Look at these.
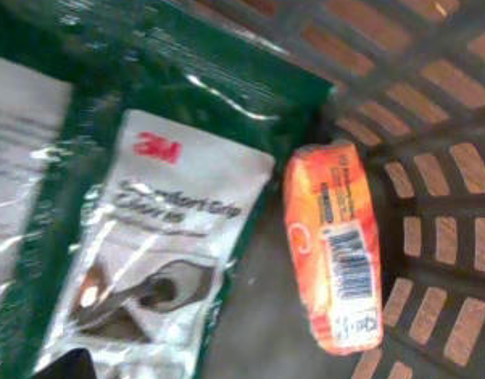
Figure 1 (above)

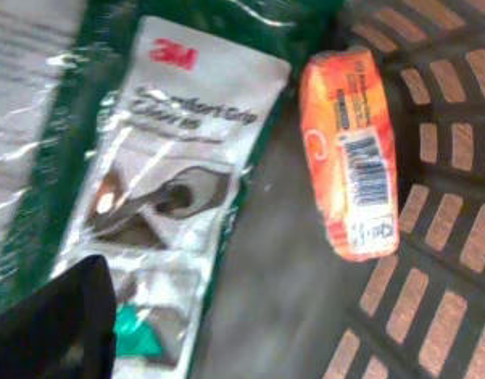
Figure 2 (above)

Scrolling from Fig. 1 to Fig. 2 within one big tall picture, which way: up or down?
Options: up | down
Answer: down
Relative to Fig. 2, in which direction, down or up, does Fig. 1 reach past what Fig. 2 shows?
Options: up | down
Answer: up
